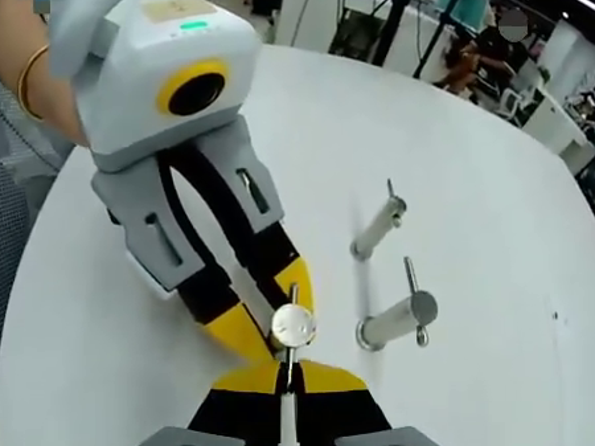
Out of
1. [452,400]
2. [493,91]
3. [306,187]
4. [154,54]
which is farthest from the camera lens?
[493,91]

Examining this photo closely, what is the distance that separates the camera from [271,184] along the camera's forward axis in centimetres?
14.8

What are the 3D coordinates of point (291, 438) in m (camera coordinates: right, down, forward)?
(-0.001, 0.131, 0.134)

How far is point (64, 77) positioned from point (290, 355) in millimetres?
150

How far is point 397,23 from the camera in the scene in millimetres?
585

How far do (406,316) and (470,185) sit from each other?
0.268 metres

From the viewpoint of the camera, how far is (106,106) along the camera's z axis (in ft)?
0.227

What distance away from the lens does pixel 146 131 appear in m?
0.090

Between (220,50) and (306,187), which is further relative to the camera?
(306,187)

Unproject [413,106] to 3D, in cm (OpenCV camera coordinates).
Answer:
(18.9, -18.8, 39.9)

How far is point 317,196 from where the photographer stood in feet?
0.800

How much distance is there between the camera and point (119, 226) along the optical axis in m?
0.187

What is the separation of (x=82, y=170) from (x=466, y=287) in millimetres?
381

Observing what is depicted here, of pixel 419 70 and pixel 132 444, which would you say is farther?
pixel 419 70

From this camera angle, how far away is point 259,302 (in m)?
0.182

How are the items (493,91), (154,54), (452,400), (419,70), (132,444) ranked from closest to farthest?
(154,54) < (132,444) < (452,400) < (419,70) < (493,91)

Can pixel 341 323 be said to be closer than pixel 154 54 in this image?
No

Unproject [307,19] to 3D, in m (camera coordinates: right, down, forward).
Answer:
(0.095, -1.362, 1.513)

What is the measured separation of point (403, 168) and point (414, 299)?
0.200m

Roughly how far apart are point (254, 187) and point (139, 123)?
7.1 centimetres

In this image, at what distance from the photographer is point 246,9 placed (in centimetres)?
286.4

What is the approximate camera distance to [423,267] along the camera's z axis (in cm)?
22.7

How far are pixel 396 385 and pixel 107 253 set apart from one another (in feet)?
0.759
